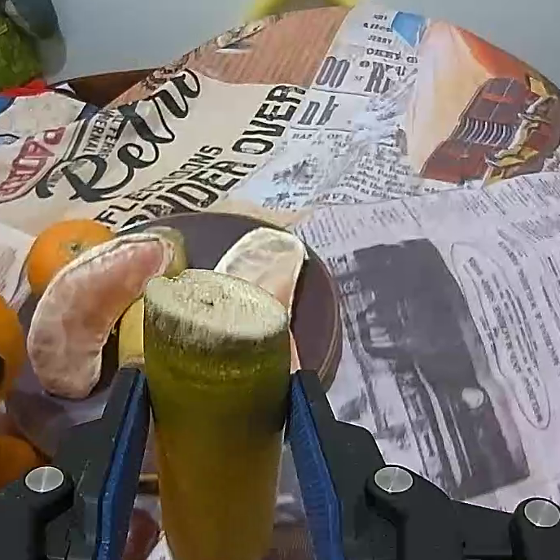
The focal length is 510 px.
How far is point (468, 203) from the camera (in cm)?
33.9
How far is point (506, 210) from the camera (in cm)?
32.9
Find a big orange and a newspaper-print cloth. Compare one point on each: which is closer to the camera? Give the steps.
Big orange: pixel (66, 239), depth ≈ 29.4 cm
Newspaper-print cloth: pixel (527, 342), depth ≈ 24.3 cm
Compare the depths: 24.3 < 29.4
Closer: newspaper-print cloth
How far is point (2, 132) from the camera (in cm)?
99.3
